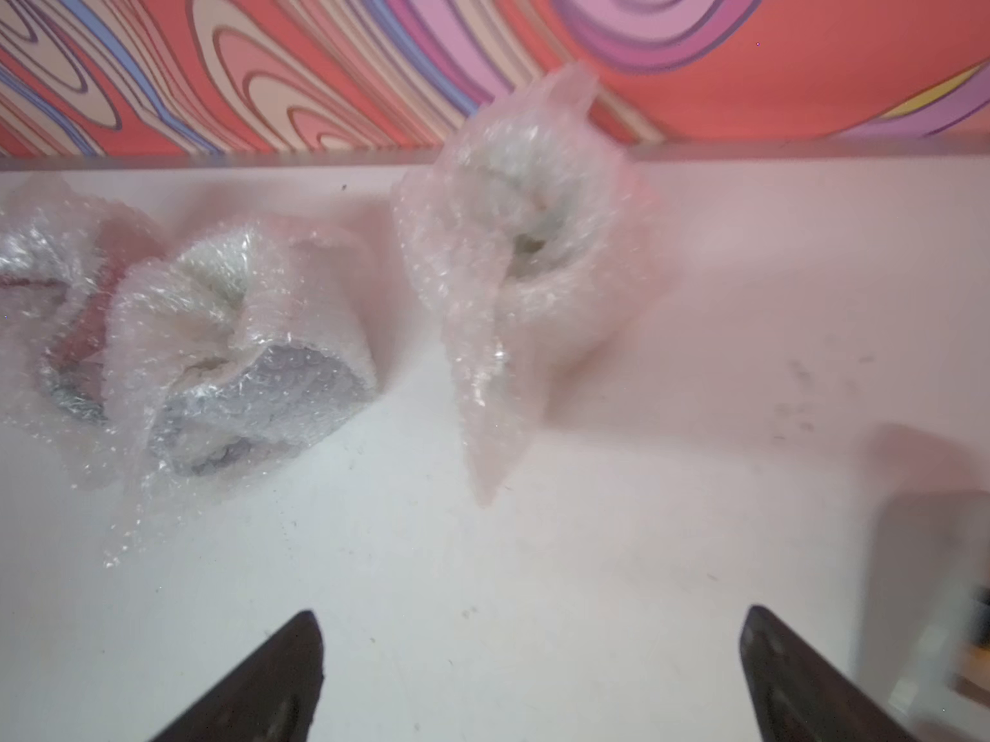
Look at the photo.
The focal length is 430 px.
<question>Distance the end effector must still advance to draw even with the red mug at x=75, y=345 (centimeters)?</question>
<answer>Roughly 13.2 cm</answer>
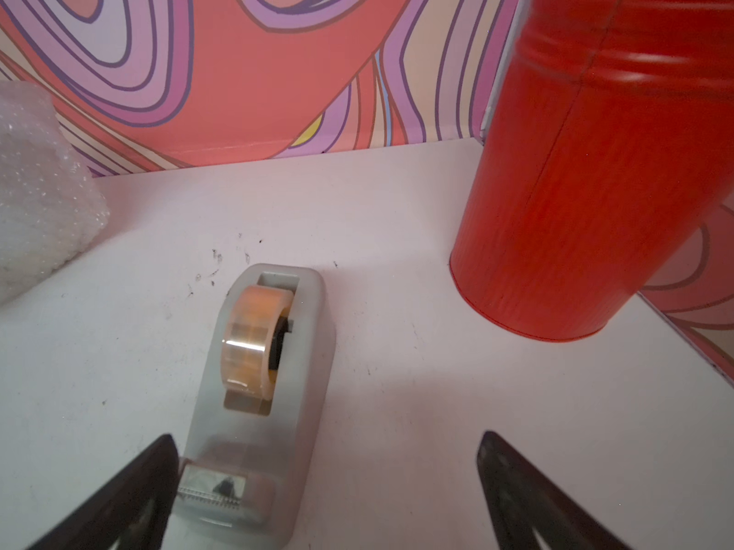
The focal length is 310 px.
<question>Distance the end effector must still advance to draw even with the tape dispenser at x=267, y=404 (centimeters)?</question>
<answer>Roughly 3.8 cm</answer>
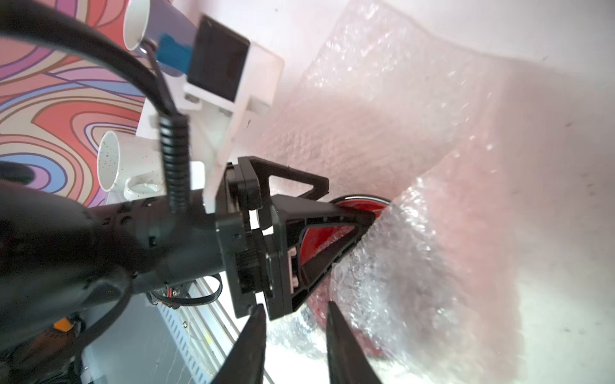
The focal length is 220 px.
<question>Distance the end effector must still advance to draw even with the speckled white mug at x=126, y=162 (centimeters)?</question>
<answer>Roughly 23.6 cm</answer>
